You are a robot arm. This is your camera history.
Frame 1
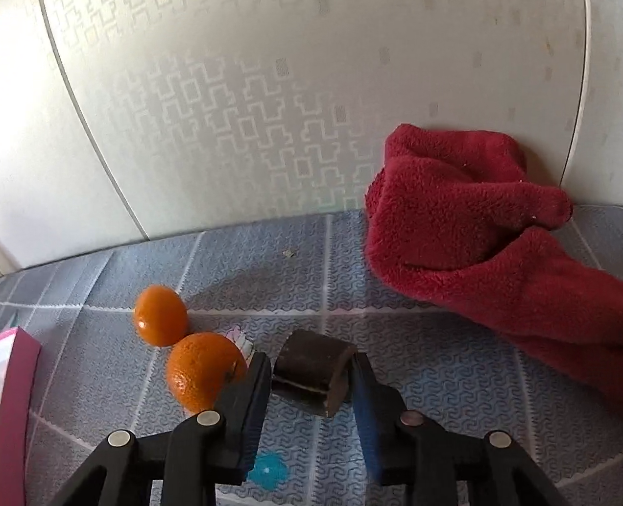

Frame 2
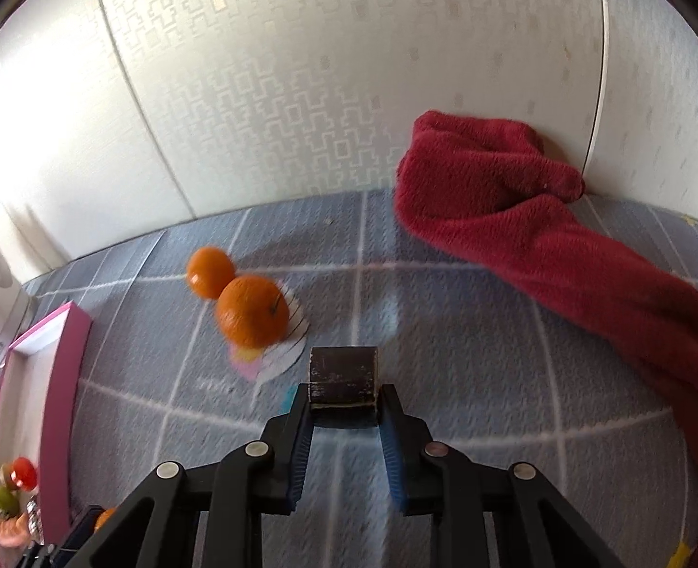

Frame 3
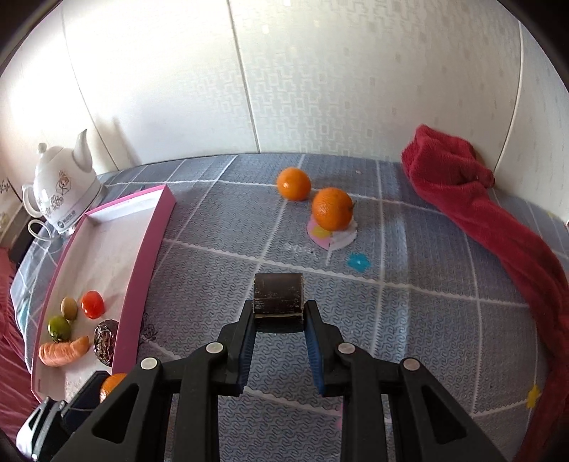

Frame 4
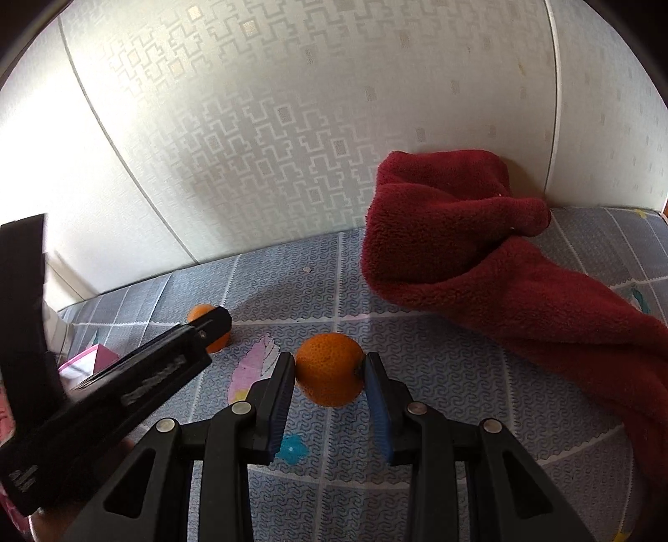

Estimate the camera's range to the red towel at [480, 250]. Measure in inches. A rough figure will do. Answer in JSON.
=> {"answer_in": 4}
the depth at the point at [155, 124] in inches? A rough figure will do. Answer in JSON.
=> {"answer_in": 6}
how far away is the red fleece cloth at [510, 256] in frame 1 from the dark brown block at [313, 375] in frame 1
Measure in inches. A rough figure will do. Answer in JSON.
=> {"answer_in": 4}
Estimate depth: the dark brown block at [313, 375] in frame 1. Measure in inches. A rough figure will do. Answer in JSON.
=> {"answer_in": 4}
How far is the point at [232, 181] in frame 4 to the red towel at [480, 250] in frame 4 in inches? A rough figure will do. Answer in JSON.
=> {"answer_in": 8}
